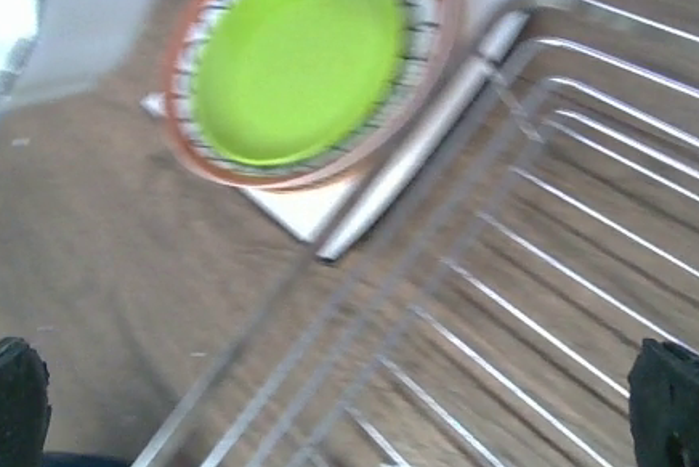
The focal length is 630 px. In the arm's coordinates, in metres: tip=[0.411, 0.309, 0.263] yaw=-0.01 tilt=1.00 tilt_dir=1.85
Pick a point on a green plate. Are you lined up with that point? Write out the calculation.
Green plate: at (297, 63)
Going straight down, the gripper lands at: (551, 453)
Error right in the picture ≈ -0.119 m
Error up in the picture ≈ 0.232 m
Picture right, in the arm's axes = (cos(yaw), sin(yaw)) = (cos(-0.01), sin(-0.01)) = (1.000, -0.010)
Picture up, in the arm's axes = (-sin(yaw), cos(yaw)) = (0.010, 1.000)
Move = error right × picture right + error up × picture up = -0.119 × (1.000, -0.010) + 0.232 × (0.010, 1.000) = (-0.117, 0.233) m
Goal = tip + move = (0.411, 0.309) + (-0.117, 0.233) = (0.294, 0.542) m
Distance to move = √((-0.117)² + 0.233²) = 0.261 m
Lined up (within 0.02 m)? 0.261 ≥ 0.02, so no
